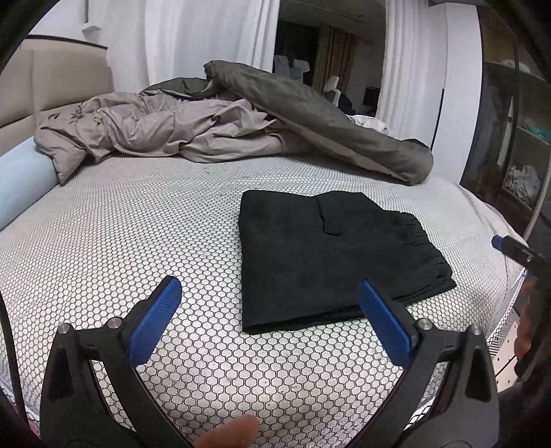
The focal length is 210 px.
A straight line from the spot at column 411, row 197 to the honeycomb-patterned bed seen at column 138, row 241 would be 766 mm long.
The spot at column 372, row 355 lies at roughly 183 mm from the camera.
A string stretched from the spot at column 426, row 293 to the spot at column 346, row 241 would measure 147 mm.
The spot at column 390, row 206 and the spot at column 179, row 213 are 530 mm apart.
The estimated depth of the honeycomb-patterned bed seen at column 138, row 241 from the camera is 296 mm.
Relative to the camera, the spot at column 390, row 206 sits at a depth of 533 mm.
